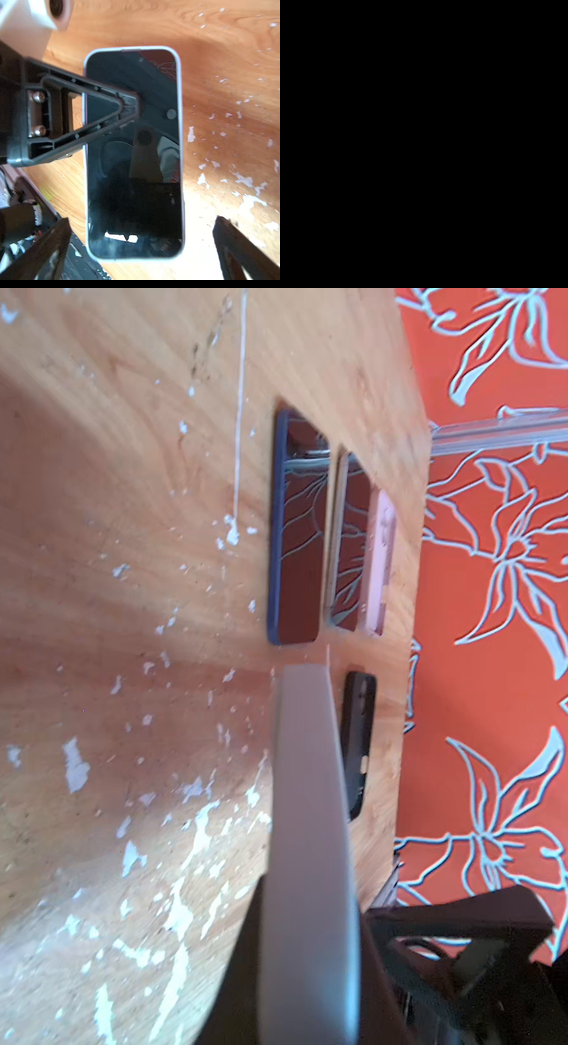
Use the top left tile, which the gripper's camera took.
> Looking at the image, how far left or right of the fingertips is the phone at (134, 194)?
Close to 0.5 cm left.
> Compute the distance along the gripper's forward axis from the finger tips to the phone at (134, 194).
Around 2.5 cm forward.
